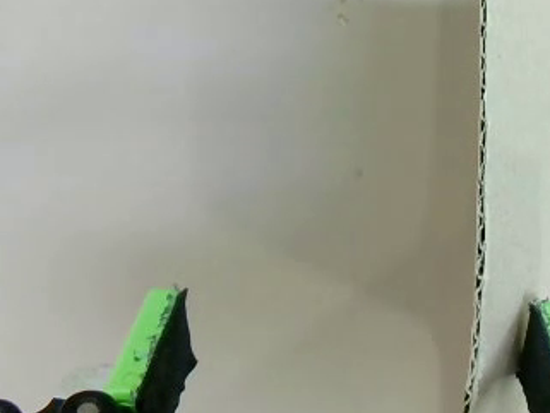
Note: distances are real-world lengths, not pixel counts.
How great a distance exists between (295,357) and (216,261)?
0.07 metres

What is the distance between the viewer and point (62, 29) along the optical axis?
29.6 cm

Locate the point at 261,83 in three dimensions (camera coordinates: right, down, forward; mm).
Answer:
(-7, -61, 304)

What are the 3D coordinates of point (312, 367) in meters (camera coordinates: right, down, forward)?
(0.019, 0.085, 0.321)

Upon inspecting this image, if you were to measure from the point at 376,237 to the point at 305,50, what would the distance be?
101 mm

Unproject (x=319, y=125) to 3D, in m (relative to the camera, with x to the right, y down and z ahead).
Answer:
(0.022, -0.040, 0.308)

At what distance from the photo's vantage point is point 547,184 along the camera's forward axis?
0.481 feet

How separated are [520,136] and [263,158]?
183mm

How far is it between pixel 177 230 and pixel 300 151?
0.240 ft

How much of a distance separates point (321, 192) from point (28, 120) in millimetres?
154

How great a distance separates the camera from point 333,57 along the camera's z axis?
0.30 m

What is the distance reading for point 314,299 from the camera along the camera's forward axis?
0.32 metres

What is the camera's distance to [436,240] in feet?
1.04

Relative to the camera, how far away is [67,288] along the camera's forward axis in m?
0.31

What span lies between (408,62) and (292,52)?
0.197ft

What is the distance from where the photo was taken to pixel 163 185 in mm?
307

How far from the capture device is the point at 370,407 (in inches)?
12.82

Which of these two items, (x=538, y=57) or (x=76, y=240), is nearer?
(x=538, y=57)

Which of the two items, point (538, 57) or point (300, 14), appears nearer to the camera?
point (538, 57)

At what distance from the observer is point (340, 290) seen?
0.32 metres
